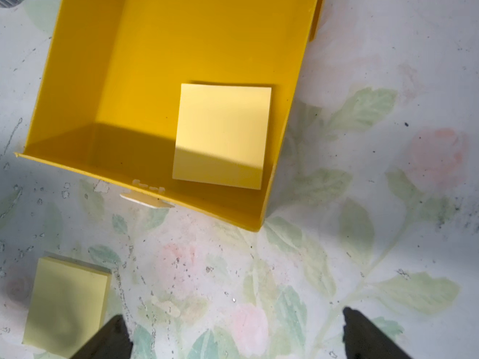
Q1. Tell me the along-axis distance from the gripper's tips to the pale yellow sticky note @ column 222, row 114.
A1. 5.7 inches.

Q2. Tell me the sideways offset of the pale yellow sticky note @ column 222, row 114 relative to the end effector.
A2. 0.5 inches to the left.

